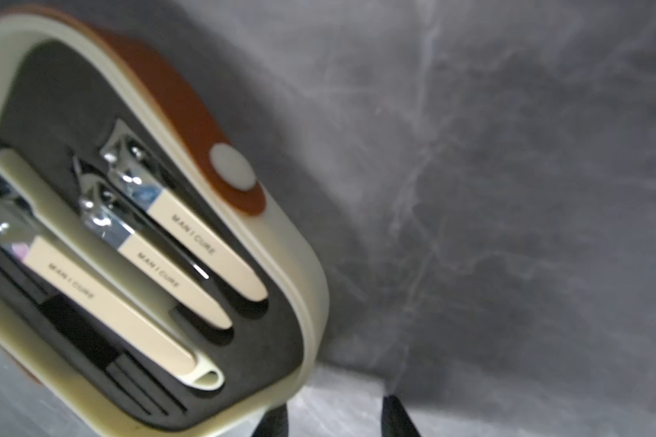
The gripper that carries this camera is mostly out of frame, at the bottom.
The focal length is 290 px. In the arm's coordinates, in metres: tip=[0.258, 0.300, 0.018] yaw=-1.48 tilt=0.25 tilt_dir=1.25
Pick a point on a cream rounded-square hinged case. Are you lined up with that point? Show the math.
Cream rounded-square hinged case: pixel (138, 78)
Where the gripper would land: (326, 388)
Error right in the picture ≈ -0.037 m
Error up in the picture ≈ 0.091 m
Picture right, in the arm's axes = (cos(yaw), sin(yaw)) = (cos(-1.48), sin(-1.48)) = (0.091, -0.996)
Picture up, in the arm's axes = (-sin(yaw), cos(yaw)) = (0.996, 0.091)
Move = error right * picture right + error up * picture up = -0.037 * (0.091, -0.996) + 0.091 * (0.996, 0.091) = (0.087, 0.045) m
Goal = tip + move = (0.258, 0.300) + (0.087, 0.045) = (0.345, 0.345) m
Distance to move = sqrt(0.087^2 + 0.045^2) = 0.098 m
Lined up (within 0.02 m)? 0.098 >= 0.02, so no
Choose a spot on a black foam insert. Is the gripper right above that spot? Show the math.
Black foam insert: pixel (63, 106)
Where the gripper would land: (326, 388)
Error right in the picture ≈ -0.056 m
Error up in the picture ≈ 0.085 m
Picture right, in the arm's axes = (cos(yaw), sin(yaw)) = (cos(-1.48), sin(-1.48)) = (0.091, -0.996)
Picture up, in the arm's axes = (-sin(yaw), cos(yaw)) = (0.996, 0.091)
Move = error right * picture right + error up * picture up = -0.056 * (0.091, -0.996) + 0.085 * (0.996, 0.091) = (0.080, 0.064) m
Goal = tip + move = (0.258, 0.300) + (0.080, 0.064) = (0.338, 0.364) m
Distance to move = sqrt(0.080^2 + 0.064^2) = 0.102 m
Lined up (within 0.02 m)? 0.102 >= 0.02, so no
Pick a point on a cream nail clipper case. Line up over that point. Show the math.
Cream nail clipper case: pixel (112, 244)
Where the gripper would land: (326, 388)
Error right in the picture ≈ -0.052 m
Error up in the picture ≈ 0.055 m
Picture right, in the arm's axes = (cos(yaw), sin(yaw)) = (cos(-1.48), sin(-1.48)) = (0.091, -0.996)
Picture up, in the arm's axes = (-sin(yaw), cos(yaw)) = (0.996, 0.091)
Move = error right * picture right + error up * picture up = -0.052 * (0.091, -0.996) + 0.055 * (0.996, 0.091) = (0.050, 0.057) m
Goal = tip + move = (0.258, 0.300) + (0.050, 0.057) = (0.308, 0.357) m
Distance to move = sqrt(0.050^2 + 0.057^2) = 0.076 m
Already lined up (within 0.02 m)? 0.076 >= 0.02, so no
